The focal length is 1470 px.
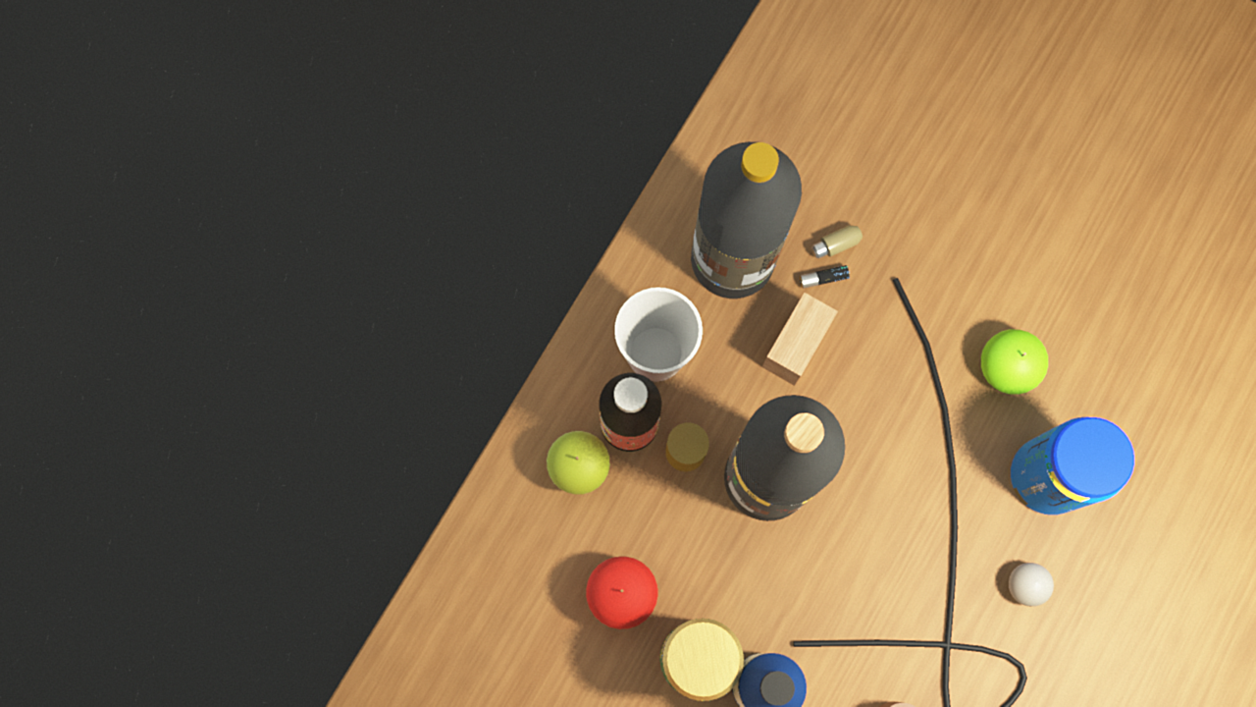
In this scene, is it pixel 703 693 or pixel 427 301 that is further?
pixel 427 301

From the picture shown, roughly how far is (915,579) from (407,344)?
104.4 cm

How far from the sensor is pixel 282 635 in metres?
2.179

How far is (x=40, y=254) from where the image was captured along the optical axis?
229.5cm

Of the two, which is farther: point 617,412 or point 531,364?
point 531,364

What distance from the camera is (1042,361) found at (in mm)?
1460

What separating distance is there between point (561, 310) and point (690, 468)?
846mm

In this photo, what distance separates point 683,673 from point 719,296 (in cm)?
39.8

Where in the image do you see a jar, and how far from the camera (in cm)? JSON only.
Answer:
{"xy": [1072, 465], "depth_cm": 134.3}

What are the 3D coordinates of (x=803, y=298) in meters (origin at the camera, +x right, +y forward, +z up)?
(0.175, 1.471, 0.055)

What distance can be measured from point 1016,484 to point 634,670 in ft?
1.386

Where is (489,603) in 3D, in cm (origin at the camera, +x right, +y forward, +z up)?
(-13.8, 146.3, -24.8)

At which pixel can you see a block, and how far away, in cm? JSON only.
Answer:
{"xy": [799, 339], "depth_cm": 146.2}

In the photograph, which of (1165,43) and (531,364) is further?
(531,364)

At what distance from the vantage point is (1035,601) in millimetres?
1432

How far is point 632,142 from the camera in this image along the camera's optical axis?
7.663ft

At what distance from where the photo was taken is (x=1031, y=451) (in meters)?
1.419

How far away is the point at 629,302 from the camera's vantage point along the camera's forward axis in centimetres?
141.0

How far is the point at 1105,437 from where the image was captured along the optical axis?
1349 millimetres
